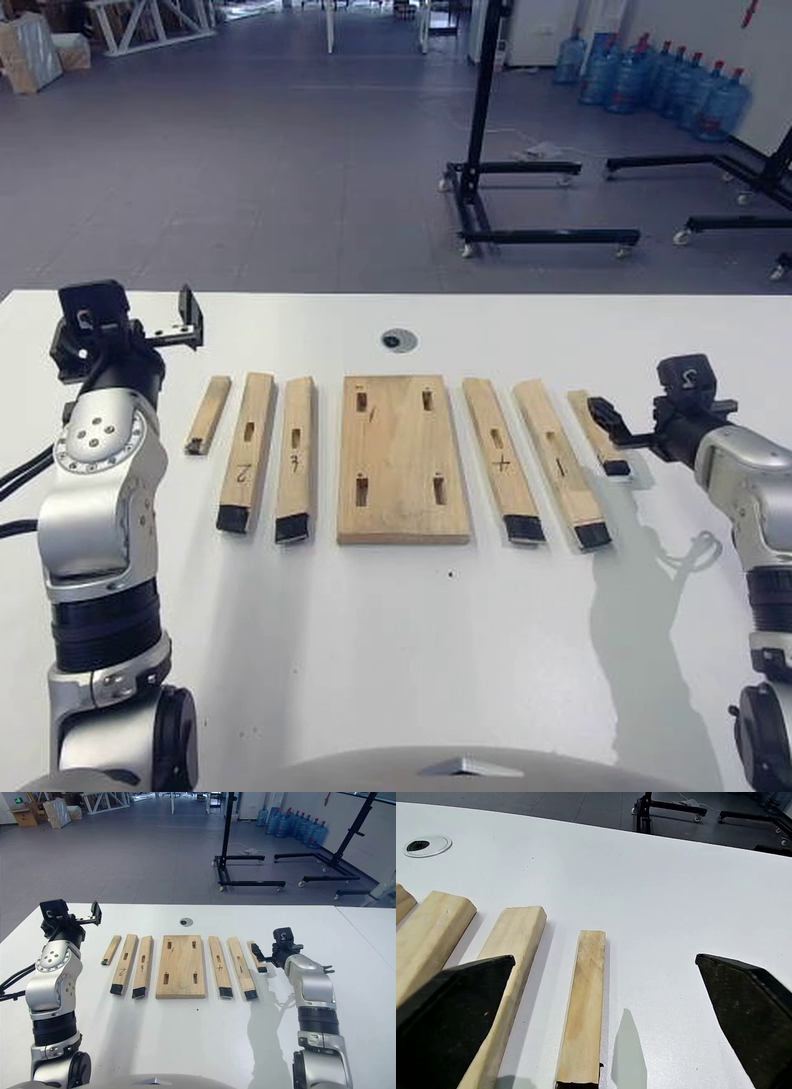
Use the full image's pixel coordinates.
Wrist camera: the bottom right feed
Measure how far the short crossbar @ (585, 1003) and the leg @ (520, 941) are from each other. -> 0.072 meters.
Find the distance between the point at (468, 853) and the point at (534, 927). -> 0.187 meters.
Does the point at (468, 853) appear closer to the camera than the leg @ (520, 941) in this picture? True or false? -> False.
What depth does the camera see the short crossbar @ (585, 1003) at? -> 0.141 meters.
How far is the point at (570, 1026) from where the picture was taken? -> 0.129 meters.
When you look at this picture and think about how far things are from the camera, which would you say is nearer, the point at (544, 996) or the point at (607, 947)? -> The point at (544, 996).
